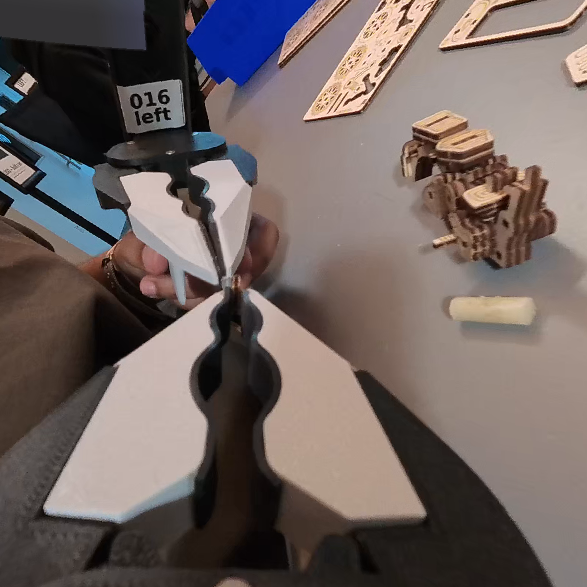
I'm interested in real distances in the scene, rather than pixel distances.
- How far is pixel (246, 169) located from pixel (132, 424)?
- around 169 millimeters
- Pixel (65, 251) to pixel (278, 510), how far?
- around 4384 millimeters
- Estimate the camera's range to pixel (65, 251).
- around 3776 millimeters
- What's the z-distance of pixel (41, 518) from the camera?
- around 55 millimeters
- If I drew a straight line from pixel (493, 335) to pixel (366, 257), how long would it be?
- around 87 millimeters
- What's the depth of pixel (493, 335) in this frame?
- around 159 millimeters
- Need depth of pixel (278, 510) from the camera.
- around 70 millimeters
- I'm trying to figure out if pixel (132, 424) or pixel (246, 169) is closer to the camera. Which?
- pixel (132, 424)
